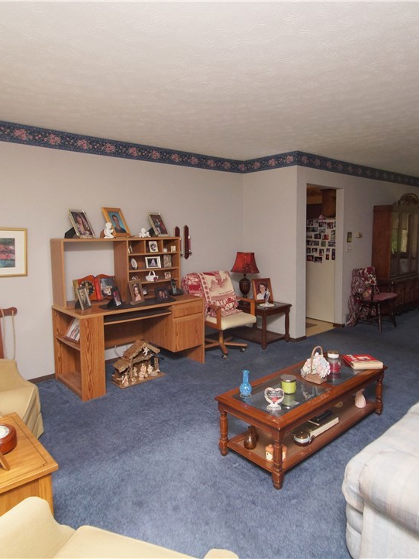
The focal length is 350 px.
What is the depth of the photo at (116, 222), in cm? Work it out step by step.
Edges: (110, 207), (122, 236)
Physical span ≈ 34.1 cm
Span in pixels = √((122 - 110)² + (236 - 207)²) = 31 px
Depth = focal length × physical span / span in pixels = 350 × 34.1 / 31 = 385.0 cm
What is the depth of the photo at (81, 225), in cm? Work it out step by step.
Edges: (74, 209), (86, 238)
Physical span ≈ 31.0 cm
Span in pixels = √((86 - 74)² + (238 - 209)²) = 31 px
Depth = focal length × physical span / span in pixels = 350 × 31.0 / 31 = 350.0 cm
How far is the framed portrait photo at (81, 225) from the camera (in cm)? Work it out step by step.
Edges: (74, 209), (86, 238)
Physical span ≈ 31.0 cm
Span in pixels = √((86 - 74)² + (238 - 209)²) = 31 px
Depth = focal length × physical span / span in pixels = 350 × 31.0 / 31 = 350.0 cm
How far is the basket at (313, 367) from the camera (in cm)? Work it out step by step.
Edges: (322, 348), (303, 378)
Physical span ≈ 26.1 cm
Span in pixels = √((322 - 303)² + (378 - 348)²) = 36 px
Depth = focal length × physical span / span in pixels = 350 × 26.1 / 36 = 253.8 cm
